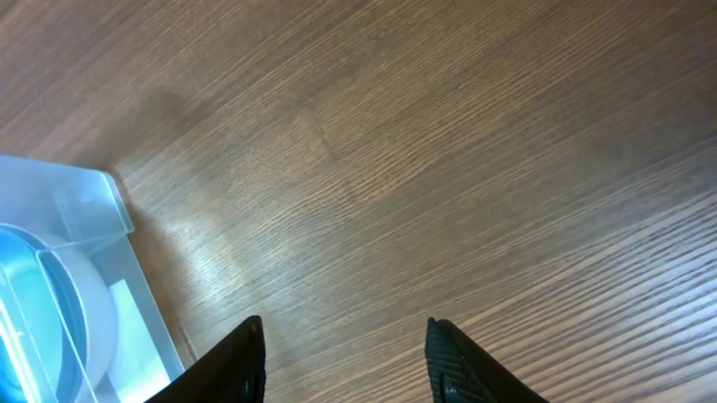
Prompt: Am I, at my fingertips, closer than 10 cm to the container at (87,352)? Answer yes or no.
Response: no

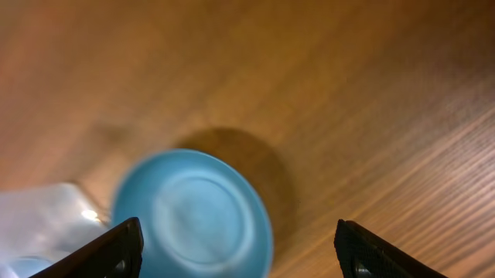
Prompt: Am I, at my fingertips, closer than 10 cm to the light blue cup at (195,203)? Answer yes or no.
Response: no

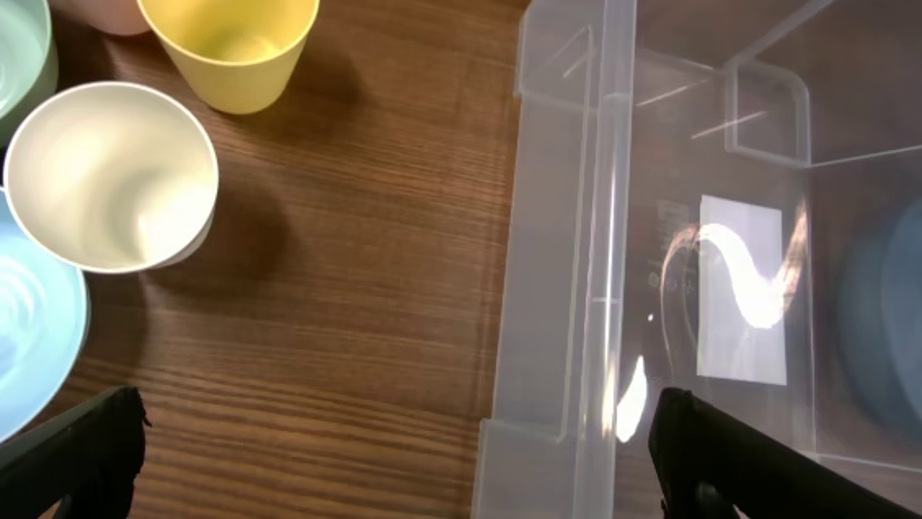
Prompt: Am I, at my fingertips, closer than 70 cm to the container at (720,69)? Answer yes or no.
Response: yes

